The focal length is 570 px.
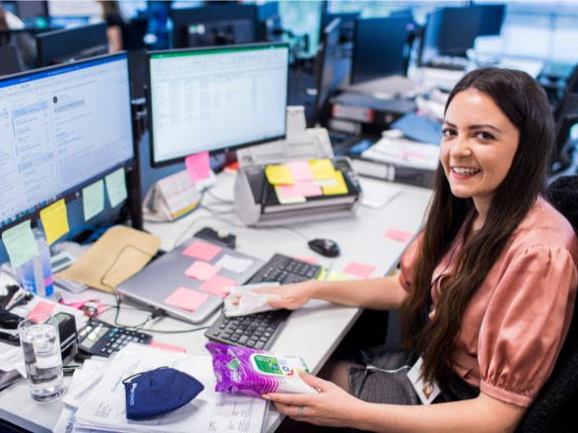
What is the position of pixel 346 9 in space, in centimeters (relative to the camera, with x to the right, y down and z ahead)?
(66, -238, 650)

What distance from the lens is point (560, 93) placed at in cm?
423

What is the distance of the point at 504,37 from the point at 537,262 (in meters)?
6.15

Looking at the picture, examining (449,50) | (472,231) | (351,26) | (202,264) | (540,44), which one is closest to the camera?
(472,231)

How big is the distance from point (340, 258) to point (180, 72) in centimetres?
70

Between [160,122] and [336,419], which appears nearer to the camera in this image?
[336,419]

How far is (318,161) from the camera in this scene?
77.5 inches

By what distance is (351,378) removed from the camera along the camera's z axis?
4.61ft

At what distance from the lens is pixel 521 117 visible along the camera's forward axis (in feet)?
3.52

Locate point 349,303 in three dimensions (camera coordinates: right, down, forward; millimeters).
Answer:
(151, 219, 1420)

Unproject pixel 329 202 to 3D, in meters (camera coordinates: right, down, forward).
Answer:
(0.13, -0.05, 1.84)

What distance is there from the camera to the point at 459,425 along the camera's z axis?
103 centimetres

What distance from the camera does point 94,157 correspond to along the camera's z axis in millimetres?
1429

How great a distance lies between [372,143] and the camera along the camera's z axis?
2.63m

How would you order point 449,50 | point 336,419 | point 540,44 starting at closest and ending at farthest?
point 336,419, point 449,50, point 540,44

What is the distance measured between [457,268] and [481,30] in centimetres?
384

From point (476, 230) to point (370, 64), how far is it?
1.88m

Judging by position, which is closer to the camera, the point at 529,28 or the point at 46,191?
the point at 46,191

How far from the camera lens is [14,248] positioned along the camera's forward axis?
123 centimetres

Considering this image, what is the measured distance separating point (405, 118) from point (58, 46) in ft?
4.96

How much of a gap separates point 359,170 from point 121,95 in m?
1.12

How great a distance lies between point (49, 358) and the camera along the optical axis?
1.05 metres

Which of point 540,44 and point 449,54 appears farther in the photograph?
point 540,44
